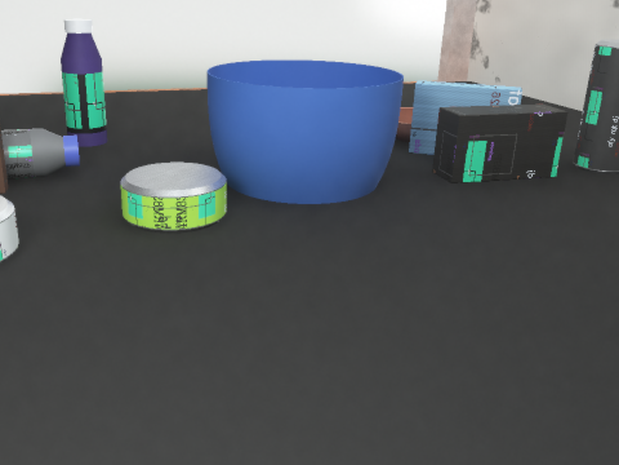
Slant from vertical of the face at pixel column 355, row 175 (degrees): 15°
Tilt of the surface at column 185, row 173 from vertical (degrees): 90°
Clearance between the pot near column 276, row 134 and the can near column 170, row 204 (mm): 27 mm
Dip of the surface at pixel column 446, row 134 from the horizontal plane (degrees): 90°
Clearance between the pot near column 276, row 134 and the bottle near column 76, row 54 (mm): 164 mm
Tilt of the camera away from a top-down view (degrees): 68°
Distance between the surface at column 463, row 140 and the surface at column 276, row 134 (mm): 200 mm
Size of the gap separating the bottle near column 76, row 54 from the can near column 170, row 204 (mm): 210 mm
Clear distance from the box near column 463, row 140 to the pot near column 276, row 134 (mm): 51 mm
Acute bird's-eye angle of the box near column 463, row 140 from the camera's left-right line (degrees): 17°
